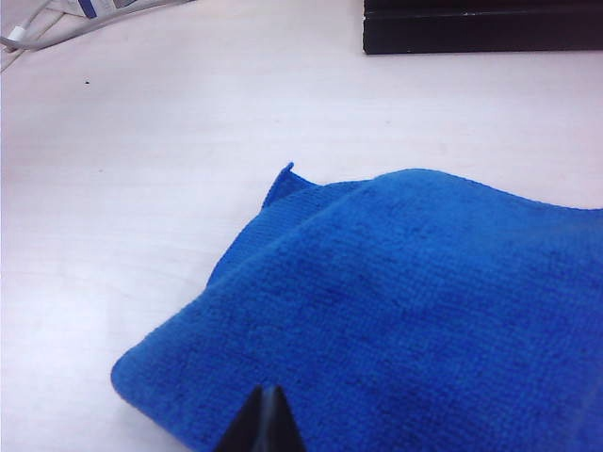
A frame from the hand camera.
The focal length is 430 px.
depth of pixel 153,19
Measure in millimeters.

423 mm

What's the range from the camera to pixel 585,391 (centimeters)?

11.2 cm

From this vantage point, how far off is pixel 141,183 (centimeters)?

26.8 cm

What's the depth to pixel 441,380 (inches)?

4.7 in

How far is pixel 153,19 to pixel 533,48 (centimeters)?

34.3 cm

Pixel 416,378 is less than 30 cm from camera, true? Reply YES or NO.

YES

